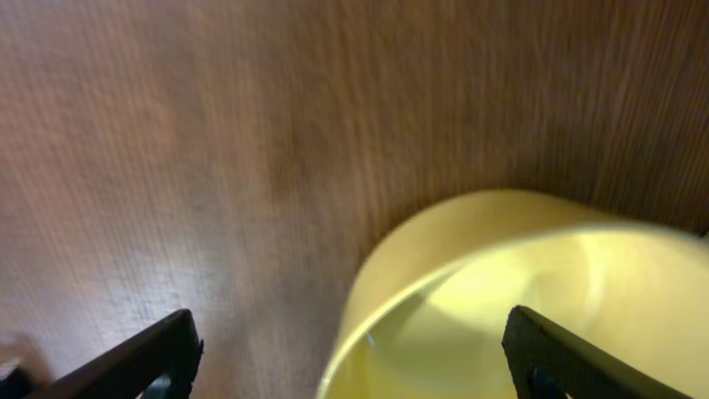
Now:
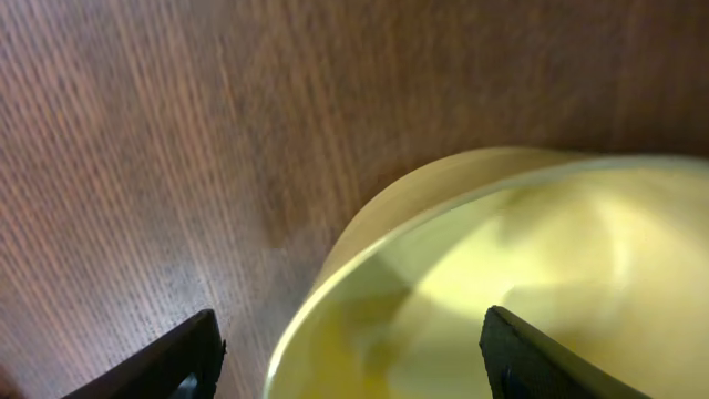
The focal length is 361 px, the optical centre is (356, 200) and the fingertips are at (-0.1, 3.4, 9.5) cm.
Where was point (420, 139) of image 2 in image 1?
[444, 178]
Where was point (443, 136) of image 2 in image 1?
[463, 177]
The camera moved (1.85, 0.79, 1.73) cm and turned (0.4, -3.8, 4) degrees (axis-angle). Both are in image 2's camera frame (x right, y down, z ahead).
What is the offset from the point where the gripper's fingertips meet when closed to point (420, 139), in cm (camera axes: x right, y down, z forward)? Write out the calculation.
In image 1: (444, 178)
Lens distortion: small
Without the rotation = (444, 178) rotated by (-0.4, 3.8, -4) degrees = (468, 173)
Parallax in x = 468 − 420 = 48 px
Pixels from centre = 468 − 356 = 112 px
Depth = (focal length × move right − pixels from centre × move ahead) ÷ parallax = (361 × 1.85 − 112 × 1.73) ÷ 48 = (667.85 − 193.76) ÷ 48 = 474.09 ÷ 48 = 9.9 cm
Right of the camera = (x − centre x) × depth ÷ focal length = (420 − 356) × 9.9 ÷ 361 = 1.8 cm
Down from the camera = (y − centre y) × depth ÷ focal length = (139 − 200) × 9.9 ÷ 361 = -1.7 cm
Offset = (right, down, depth) − fingertips = (1.8, -1.7, 9.9) − (-0.1, 3.4, 9.5) = (1.9, -5.1, 0.4) cm
Between the fingers? no
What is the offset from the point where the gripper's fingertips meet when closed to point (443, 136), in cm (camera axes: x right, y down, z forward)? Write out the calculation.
In image 1: (463, 177)
Lens distortion: small
Without the rotation = (463, 177) rotated by (-0.4, 3.8, -4) degrees = (488, 171)
Parallax in x = 488 − 443 = 45 px
Pixels from centre = 488 − 356 = 132 px
Depth = (focal length × move right − pixels from centre × move ahead) ÷ parallax = (361 × 1.85 − 132 × 1.73) ÷ 45 = (667.85 − 228.36) ÷ 45 = 439.49 ÷ 45 = 9.8 cm
Right of the camera = (x − centre x) × depth ÷ focal length = (443 − 356) × 9.8 ÷ 361 = 2.4 cm
Down from the camera = (y − centre y) × depth ÷ focal length = (136 − 200) × 9.8 ÷ 361 = -1.7 cm
Offset = (right, down, depth) − fingertips = (2.4, -1.7, 9.8) − (-0.1, 3.4, 9.5) = (2.5, -5.1, 0.3) cm
Between the fingers? no
